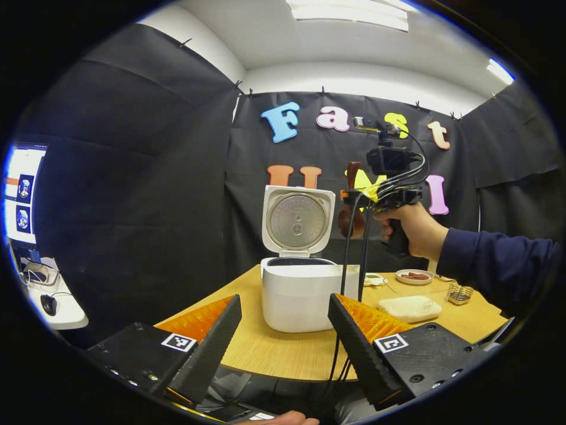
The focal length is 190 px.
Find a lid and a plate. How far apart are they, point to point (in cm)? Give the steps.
Lid: pixel (297, 207), depth ≈ 56.8 cm
Plate: pixel (407, 270), depth ≈ 78.5 cm
Difference across the image ≈ 66.1 cm
Depth difference = 78.5 − 56.8 = 21.7 cm
Distance = √(difference across the image² + depth difference²) = √(66.1² + 21.7²) = 69.6 cm
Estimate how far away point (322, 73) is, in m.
1.13
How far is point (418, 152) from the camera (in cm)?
94.3
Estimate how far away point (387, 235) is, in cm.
29.0
